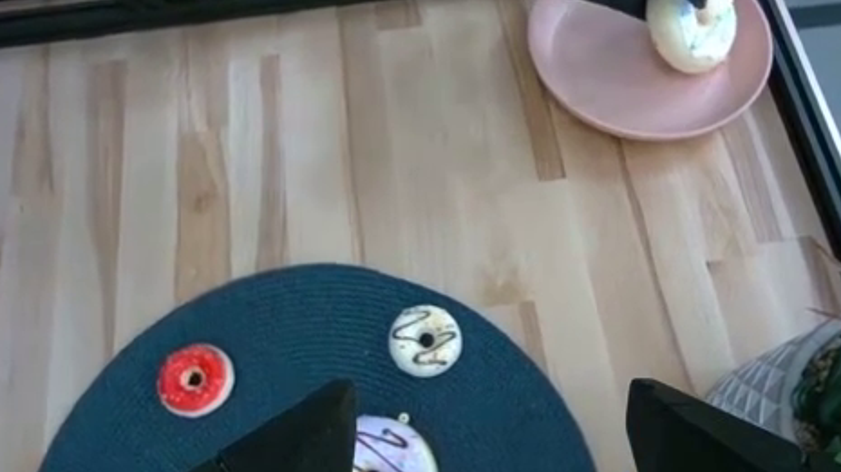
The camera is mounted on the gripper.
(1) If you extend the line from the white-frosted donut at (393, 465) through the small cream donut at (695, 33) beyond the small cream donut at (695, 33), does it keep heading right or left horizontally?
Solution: right
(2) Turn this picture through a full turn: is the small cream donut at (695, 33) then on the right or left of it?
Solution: right
